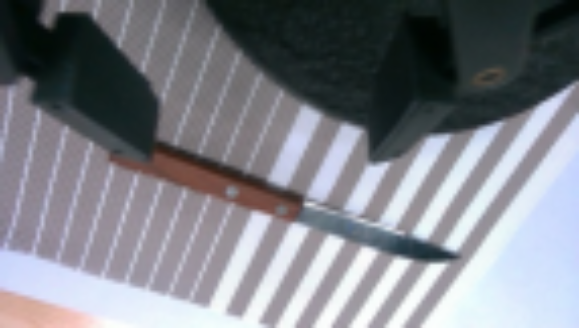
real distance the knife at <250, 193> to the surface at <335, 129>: 5cm
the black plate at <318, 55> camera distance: 12cm
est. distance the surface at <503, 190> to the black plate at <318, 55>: 13cm
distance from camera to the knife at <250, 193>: 15cm
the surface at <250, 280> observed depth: 18cm
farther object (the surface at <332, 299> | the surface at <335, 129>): The surface at <332, 299>
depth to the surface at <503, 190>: 17cm
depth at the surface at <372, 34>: 13cm
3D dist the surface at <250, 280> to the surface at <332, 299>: 5cm
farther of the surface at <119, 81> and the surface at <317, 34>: The surface at <317, 34>
